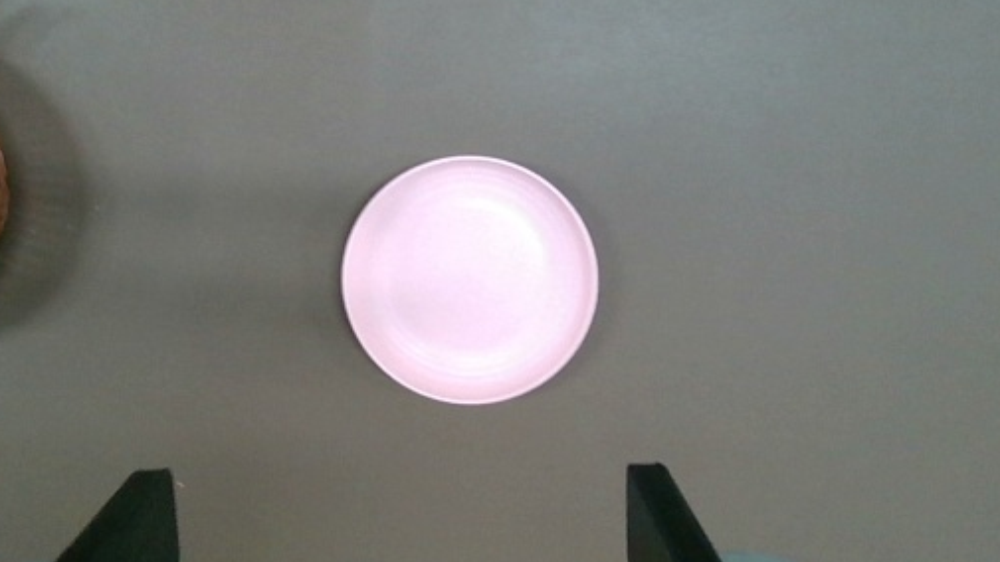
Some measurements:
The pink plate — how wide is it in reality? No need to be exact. 196 millimetres.
